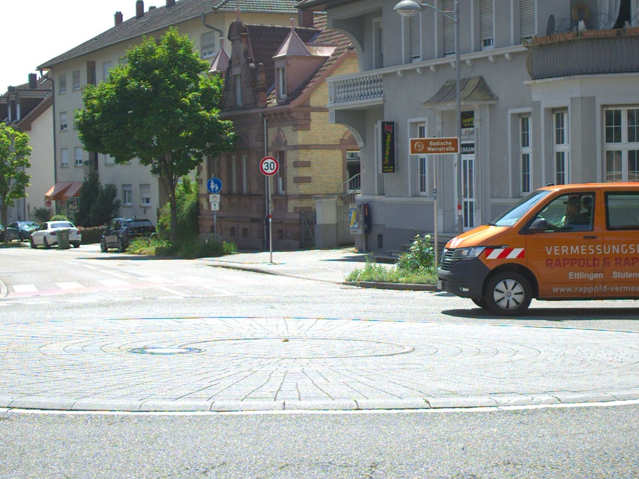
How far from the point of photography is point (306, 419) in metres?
9.09

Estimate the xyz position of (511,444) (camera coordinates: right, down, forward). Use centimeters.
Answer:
(115, 122, 828)

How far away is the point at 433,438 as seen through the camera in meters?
8.41

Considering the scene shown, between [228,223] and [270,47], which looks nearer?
[270,47]

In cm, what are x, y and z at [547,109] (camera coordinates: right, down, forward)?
(564, -319, 3415)

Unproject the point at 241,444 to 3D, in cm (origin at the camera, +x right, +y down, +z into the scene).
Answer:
(-47, 121, 822)

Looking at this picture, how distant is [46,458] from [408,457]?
206 centimetres

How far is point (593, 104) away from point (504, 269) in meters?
13.6

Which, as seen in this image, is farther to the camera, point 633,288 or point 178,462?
point 633,288

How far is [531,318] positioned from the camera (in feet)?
64.8

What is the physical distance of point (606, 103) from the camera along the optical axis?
32.3 m

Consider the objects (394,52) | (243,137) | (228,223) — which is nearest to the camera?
(394,52)

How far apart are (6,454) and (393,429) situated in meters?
2.41

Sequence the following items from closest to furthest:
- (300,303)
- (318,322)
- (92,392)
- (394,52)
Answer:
(92,392) → (318,322) → (300,303) → (394,52)

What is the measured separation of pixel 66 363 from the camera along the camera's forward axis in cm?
1256

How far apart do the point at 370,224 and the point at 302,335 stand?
30.4m

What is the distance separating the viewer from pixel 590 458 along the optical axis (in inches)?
310

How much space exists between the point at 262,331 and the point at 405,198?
26502 millimetres

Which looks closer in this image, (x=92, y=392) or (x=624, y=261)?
(x=92, y=392)

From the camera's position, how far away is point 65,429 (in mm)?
8665

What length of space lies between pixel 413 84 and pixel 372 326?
2495 cm

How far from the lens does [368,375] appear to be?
36.9ft

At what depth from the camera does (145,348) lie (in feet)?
46.4
